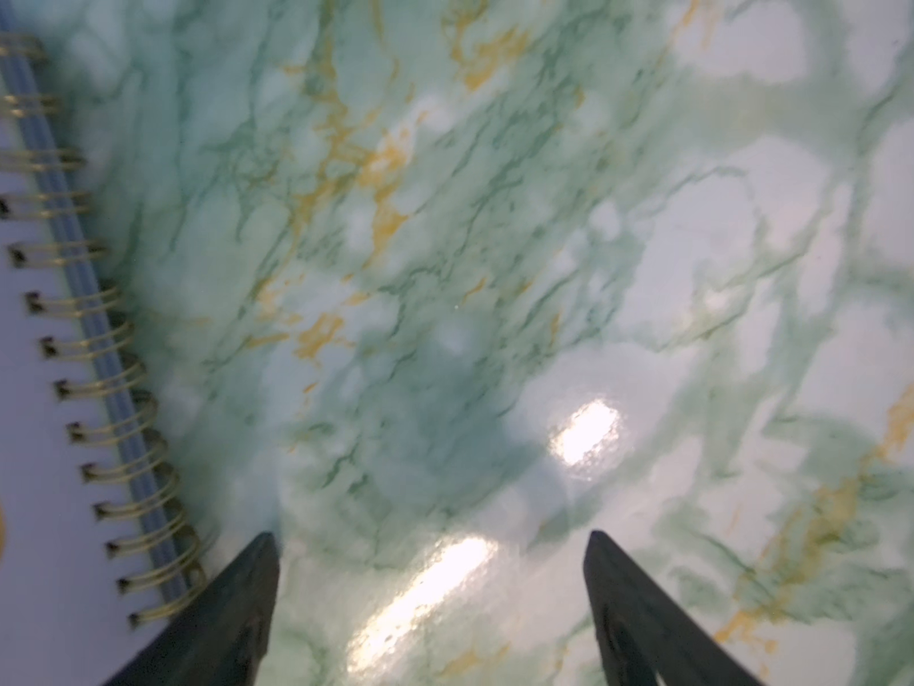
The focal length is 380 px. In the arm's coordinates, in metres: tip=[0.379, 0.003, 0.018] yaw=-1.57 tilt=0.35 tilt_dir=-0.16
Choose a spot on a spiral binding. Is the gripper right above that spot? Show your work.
Spiral binding: pixel (13, 206)
Where the gripper would land: (422, 538)
Offset right in the image ≈ -0.081 m
Offset up in the image ≈ 0.075 m
Image right, in the arm's axes = (cos(yaw), sin(yaw)) = (cos(-1.57), sin(-1.57)) = (0.001, -1.000)
Image up, in the arm's axes = (-sin(yaw), cos(yaw)) = (1.000, 0.001)
Move = offset right × image right + offset up × image up = -0.081 × (0.001, -1.000) + 0.075 × (1.000, 0.001) = (0.075, 0.081) m
New position = tip + move = (0.379, 0.003) + (0.075, 0.081) = (0.454, 0.084) m
Distance to move = √(0.075² + 0.081²) = 0.110 m
Lined up (within 0.02 m)? 0.110 ≥ 0.02, so no
